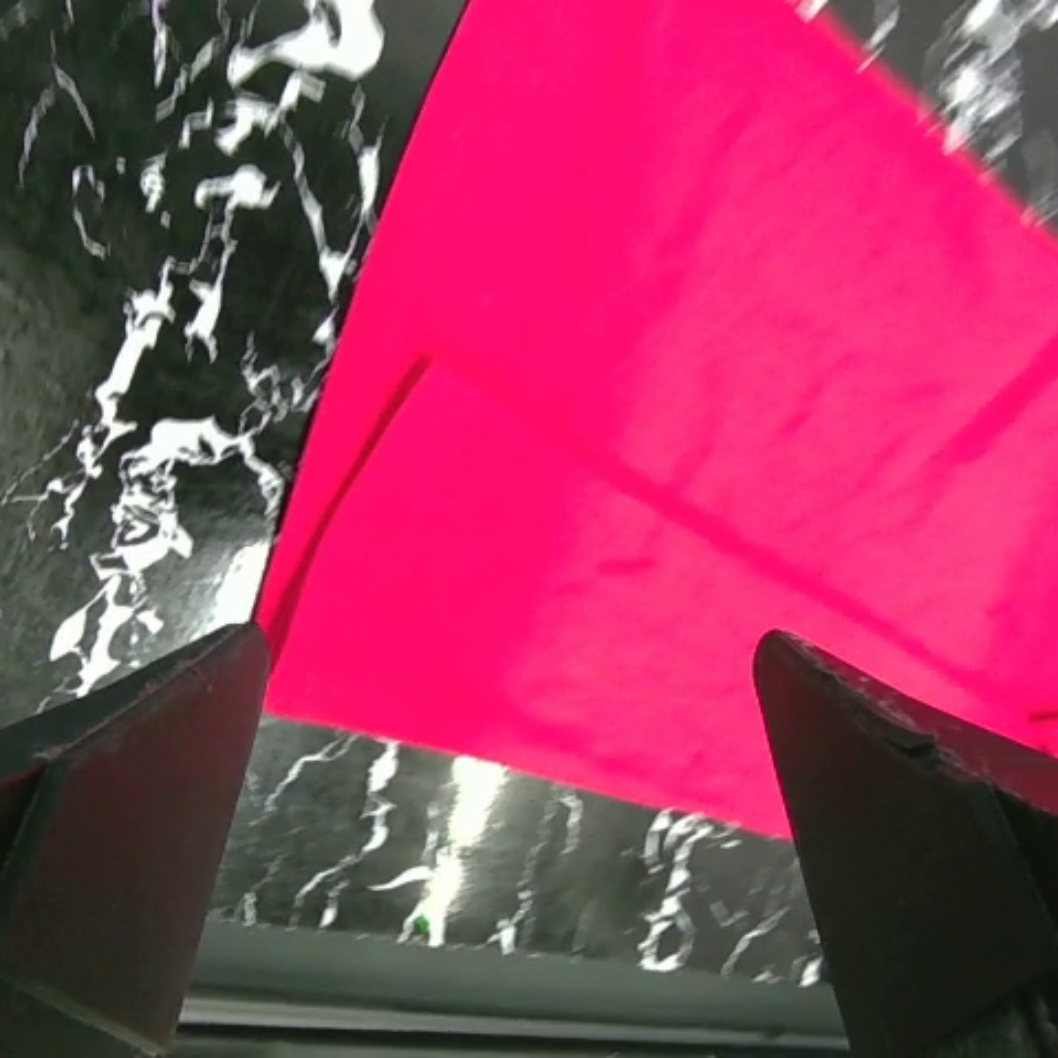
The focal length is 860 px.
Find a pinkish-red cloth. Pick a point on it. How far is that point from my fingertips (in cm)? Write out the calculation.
Where the fingertips would meet: at (510, 648), depth ≈ 14.9 cm
Pinkish-red cloth: at (765, 373), depth ≈ 35.9 cm
Forward = object depth − fingertip depth = 35.9 − 14.9 = 21.0 cm
Right of the fingertips ≈ 10.4 cm
Down from the fingertips ≈ -8.8 cm
Total distance = √(forward² + right² + down²) = √(21.0² + 10.4² + (-8.8)²) = 25.0 cm
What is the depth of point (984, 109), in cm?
39.6
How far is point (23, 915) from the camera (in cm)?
7.5
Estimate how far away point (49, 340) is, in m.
0.24
